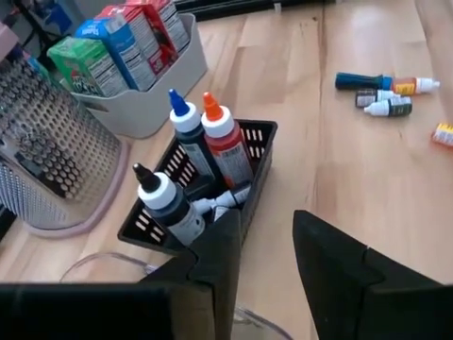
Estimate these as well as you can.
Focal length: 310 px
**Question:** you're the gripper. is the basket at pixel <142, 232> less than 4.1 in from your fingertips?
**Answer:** No

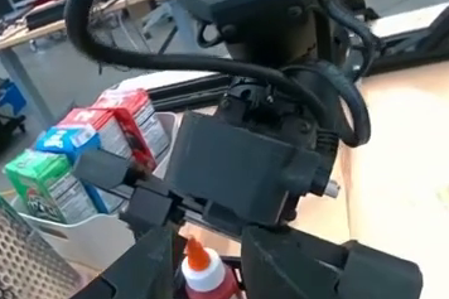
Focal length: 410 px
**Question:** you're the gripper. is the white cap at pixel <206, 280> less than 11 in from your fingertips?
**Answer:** Yes

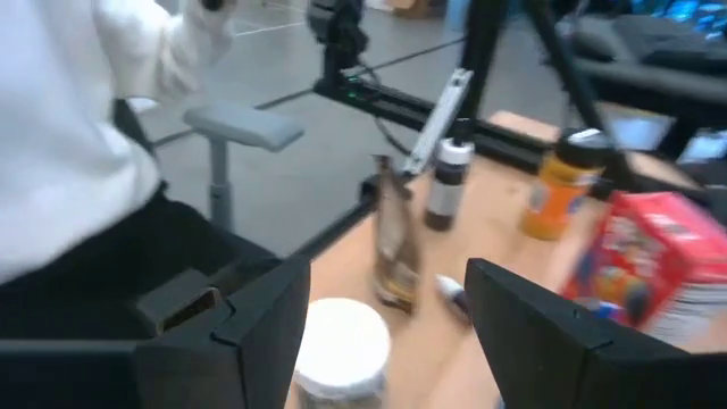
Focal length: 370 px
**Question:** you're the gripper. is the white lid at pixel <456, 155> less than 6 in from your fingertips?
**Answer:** No

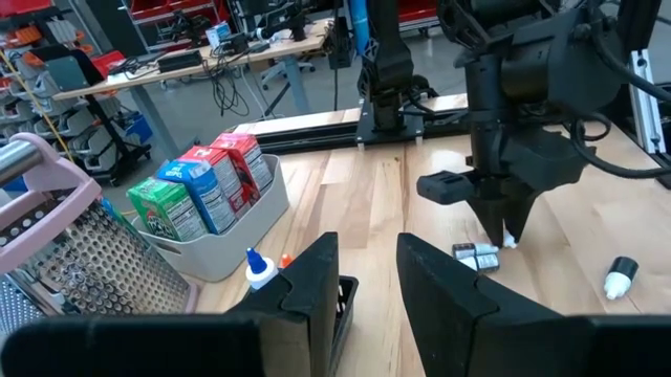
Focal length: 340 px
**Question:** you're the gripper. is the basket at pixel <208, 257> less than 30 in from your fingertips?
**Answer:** Yes

